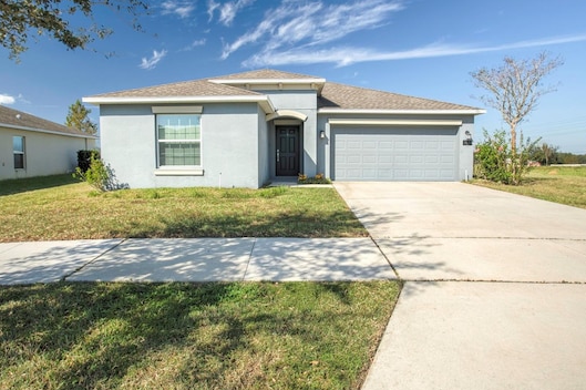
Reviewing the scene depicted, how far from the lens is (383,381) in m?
2.09

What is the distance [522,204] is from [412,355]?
7.95 meters

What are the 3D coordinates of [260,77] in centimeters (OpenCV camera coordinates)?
(-139, -515, 1367)

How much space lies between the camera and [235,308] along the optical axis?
2.98 metres

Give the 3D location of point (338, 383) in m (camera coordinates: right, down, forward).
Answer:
(0.29, 1.18, 2.06)

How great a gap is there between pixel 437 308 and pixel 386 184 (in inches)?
415

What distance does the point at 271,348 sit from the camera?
94.6 inches

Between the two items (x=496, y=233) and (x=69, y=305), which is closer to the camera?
(x=69, y=305)

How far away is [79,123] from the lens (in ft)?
102

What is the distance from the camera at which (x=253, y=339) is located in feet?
8.25

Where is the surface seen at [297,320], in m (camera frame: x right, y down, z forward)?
(0.04, 1.06, 2.77)

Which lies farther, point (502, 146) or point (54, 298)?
point (502, 146)

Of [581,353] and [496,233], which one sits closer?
[581,353]

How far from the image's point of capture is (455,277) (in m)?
3.66

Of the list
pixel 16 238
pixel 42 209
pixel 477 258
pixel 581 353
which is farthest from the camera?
pixel 42 209

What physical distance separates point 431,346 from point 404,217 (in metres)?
4.64

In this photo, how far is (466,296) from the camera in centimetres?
321

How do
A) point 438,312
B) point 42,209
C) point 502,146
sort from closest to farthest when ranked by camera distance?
point 438,312, point 42,209, point 502,146

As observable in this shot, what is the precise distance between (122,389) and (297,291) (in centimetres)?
171

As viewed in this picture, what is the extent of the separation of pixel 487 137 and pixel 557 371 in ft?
45.9

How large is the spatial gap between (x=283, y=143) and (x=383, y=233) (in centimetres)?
999

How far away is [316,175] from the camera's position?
1390 cm

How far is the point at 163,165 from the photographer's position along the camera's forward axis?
11090mm
